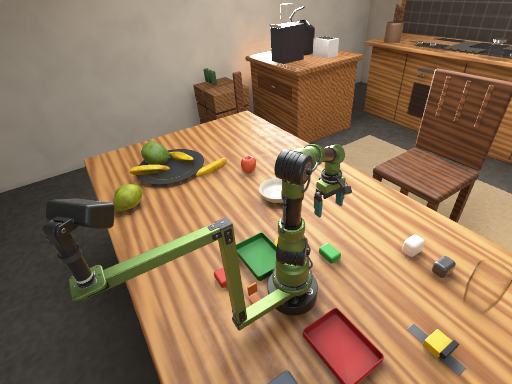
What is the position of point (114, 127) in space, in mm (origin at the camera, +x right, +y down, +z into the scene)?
(-1630, -743, 3510)

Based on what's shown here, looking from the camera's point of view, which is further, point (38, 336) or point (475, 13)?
point (475, 13)

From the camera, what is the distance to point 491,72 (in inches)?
110.62

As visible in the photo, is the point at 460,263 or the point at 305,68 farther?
the point at 305,68

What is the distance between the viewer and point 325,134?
3671 millimetres

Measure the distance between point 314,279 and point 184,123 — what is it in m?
3.336

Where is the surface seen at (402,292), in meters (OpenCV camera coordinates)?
(0.495, 0.340, 1.029)

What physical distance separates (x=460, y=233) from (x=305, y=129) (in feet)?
7.888

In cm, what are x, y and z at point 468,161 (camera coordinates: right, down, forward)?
(144.6, -20.8, 207.3)

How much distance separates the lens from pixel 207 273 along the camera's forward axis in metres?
1.154

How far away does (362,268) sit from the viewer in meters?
1.122

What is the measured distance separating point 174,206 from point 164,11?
8.847 ft

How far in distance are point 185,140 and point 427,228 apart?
5.100ft

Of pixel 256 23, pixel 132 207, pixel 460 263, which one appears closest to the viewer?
pixel 460 263

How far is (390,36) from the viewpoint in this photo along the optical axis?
3.447 metres

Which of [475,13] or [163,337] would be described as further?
[475,13]

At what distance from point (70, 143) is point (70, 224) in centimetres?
337.5

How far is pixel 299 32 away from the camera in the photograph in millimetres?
3181

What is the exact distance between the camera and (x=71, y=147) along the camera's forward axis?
3.366 m

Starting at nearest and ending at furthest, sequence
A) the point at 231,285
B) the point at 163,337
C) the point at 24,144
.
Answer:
the point at 231,285
the point at 163,337
the point at 24,144

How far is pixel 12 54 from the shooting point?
108.34 inches

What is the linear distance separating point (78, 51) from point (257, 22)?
6.884 feet

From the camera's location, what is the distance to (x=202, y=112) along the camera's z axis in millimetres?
3757
